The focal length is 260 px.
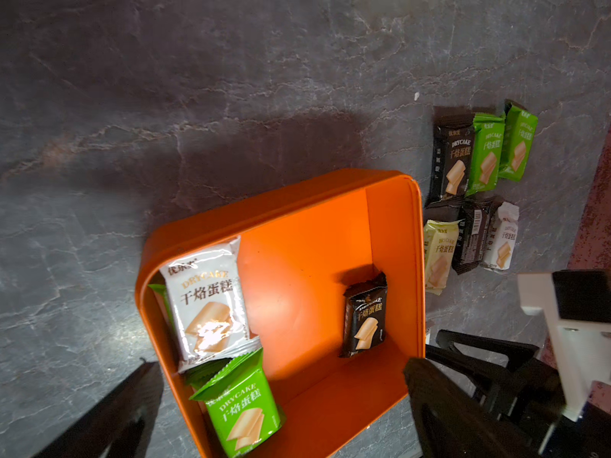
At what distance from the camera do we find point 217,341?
16.0 centimetres

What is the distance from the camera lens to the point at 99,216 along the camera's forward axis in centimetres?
14.2

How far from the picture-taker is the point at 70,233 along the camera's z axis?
13.7cm

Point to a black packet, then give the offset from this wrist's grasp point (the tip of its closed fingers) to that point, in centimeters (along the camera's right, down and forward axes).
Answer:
(365,317), offset (6.2, 2.6, 14.8)

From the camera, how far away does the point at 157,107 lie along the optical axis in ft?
0.478

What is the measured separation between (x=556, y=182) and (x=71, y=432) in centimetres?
57.4

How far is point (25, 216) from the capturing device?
126 mm

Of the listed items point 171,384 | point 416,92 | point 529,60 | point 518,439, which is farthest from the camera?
point 529,60

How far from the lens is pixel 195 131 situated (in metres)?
0.159

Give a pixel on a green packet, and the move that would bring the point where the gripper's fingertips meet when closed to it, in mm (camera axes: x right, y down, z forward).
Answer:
(242, 408), offset (-38, 70, 85)

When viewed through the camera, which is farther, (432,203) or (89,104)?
(432,203)

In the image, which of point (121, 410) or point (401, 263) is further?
point (401, 263)

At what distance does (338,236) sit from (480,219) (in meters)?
0.192

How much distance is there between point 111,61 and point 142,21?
0.089 ft

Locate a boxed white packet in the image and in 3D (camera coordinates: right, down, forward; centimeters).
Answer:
[208,305], at (-6.0, 4.4, 15.3)

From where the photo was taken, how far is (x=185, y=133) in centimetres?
15.6

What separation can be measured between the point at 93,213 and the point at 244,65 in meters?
0.127

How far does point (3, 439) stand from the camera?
5.54 inches

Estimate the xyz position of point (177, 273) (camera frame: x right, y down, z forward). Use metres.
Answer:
(-0.073, 0.024, 0.140)

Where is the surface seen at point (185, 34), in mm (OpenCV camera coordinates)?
(-71, -107, 145)
